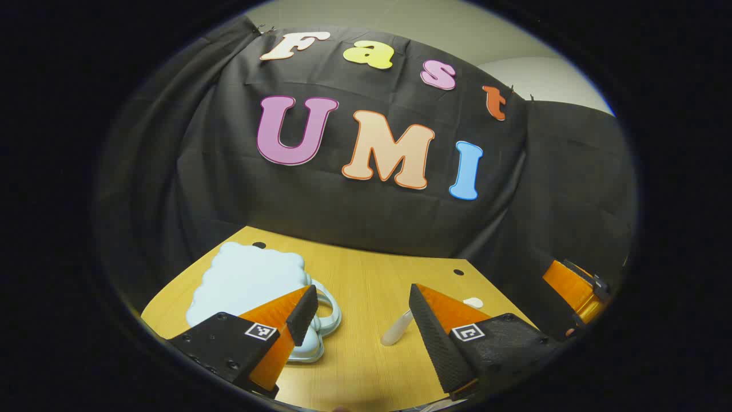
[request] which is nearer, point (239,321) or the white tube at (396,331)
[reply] point (239,321)
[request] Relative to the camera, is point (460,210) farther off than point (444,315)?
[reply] yep
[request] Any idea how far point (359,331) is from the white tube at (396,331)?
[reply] 9.8 centimetres
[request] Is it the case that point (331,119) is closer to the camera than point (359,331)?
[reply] nope
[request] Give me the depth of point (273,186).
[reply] 68.6 centimetres
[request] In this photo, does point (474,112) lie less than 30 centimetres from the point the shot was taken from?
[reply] nope
